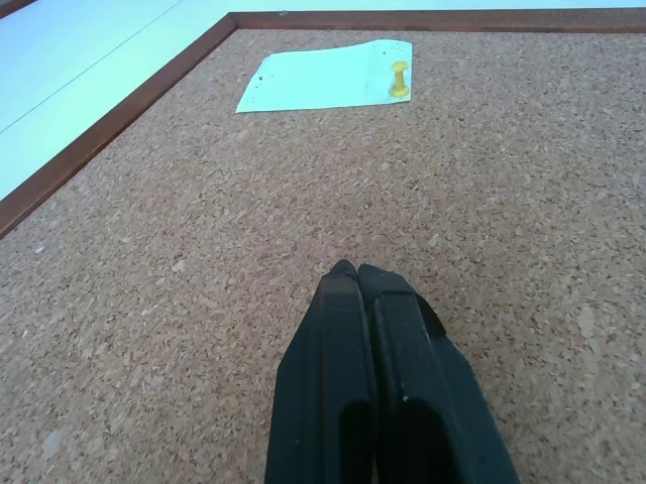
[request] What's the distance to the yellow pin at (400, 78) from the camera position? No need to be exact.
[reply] 169 millimeters
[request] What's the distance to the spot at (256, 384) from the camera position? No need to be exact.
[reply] 95 millimeters
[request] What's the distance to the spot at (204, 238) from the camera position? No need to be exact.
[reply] 129 millimeters
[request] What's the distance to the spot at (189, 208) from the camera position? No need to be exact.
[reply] 140 millimeters
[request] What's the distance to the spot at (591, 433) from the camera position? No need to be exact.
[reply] 77 millimeters
